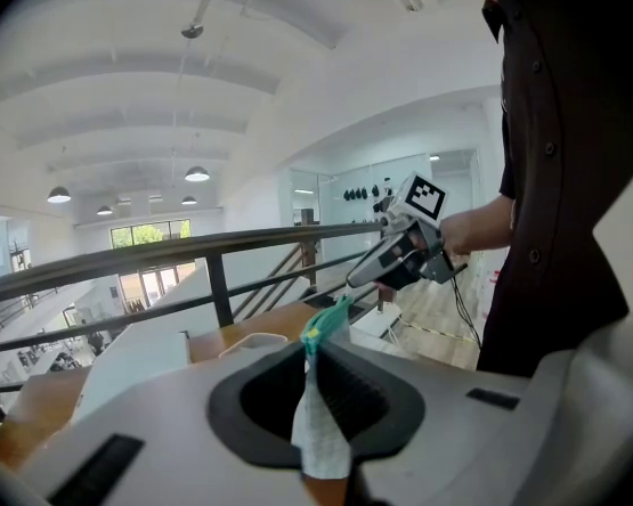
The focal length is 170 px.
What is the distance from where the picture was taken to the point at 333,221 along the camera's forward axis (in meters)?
4.658

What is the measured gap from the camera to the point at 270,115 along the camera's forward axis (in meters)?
2.859

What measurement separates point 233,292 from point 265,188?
3.589m

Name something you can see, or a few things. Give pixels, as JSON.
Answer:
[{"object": "pale fabric", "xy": [316, 424]}]

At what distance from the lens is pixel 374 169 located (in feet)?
11.718

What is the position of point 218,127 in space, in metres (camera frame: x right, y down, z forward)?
(-2.281, -3.016, 3.166)

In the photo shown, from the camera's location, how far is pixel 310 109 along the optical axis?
2130 millimetres

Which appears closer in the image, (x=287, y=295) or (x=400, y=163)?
(x=287, y=295)

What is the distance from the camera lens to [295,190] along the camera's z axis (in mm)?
4067

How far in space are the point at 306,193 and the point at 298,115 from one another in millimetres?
2060

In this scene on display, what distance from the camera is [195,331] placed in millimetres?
1704

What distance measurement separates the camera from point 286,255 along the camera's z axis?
2.656 meters

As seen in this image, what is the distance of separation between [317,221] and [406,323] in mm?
3465

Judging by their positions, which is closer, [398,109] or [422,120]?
[398,109]

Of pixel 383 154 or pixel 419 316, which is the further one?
pixel 383 154

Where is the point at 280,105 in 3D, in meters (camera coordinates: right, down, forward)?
(-0.659, -2.809, 2.618)

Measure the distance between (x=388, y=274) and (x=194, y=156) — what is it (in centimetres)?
588.7

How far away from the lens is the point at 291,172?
3715 mm
